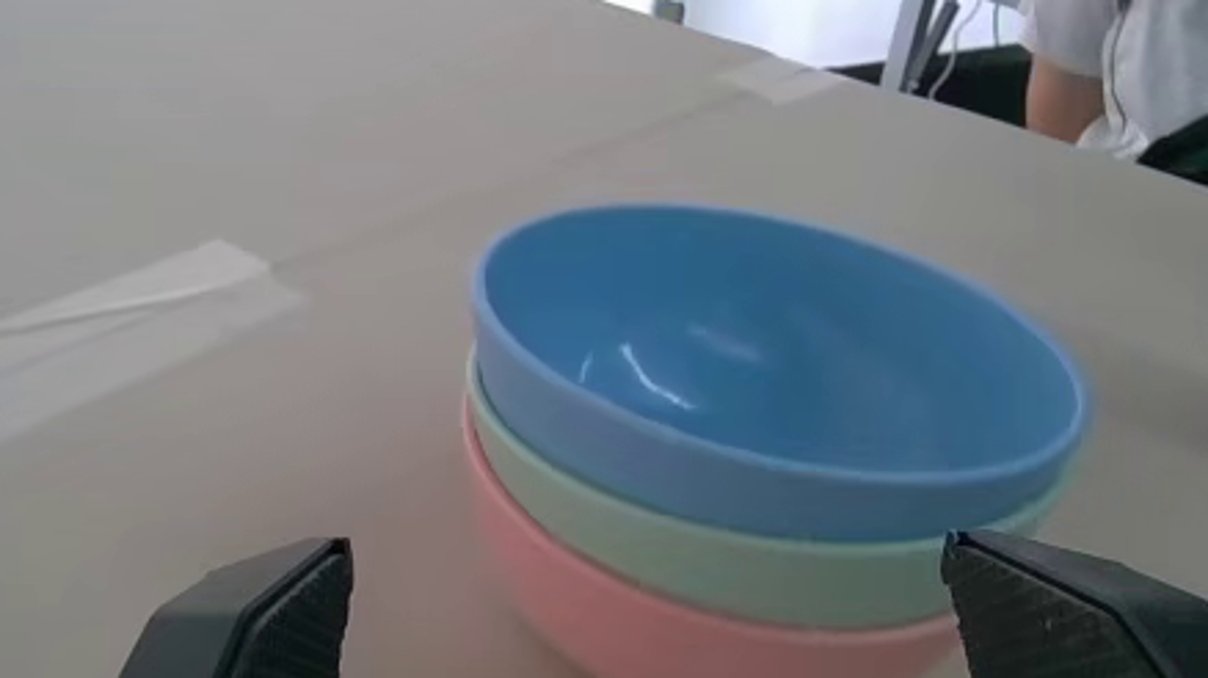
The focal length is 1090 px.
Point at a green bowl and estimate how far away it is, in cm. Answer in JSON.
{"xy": [801, 582], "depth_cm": 19.6}
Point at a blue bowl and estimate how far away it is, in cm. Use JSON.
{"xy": [746, 373], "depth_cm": 29.4}
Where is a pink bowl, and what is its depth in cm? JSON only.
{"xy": [682, 662], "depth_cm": 21.3}
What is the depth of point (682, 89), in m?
0.682
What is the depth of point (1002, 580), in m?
0.093
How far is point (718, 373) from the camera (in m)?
0.294
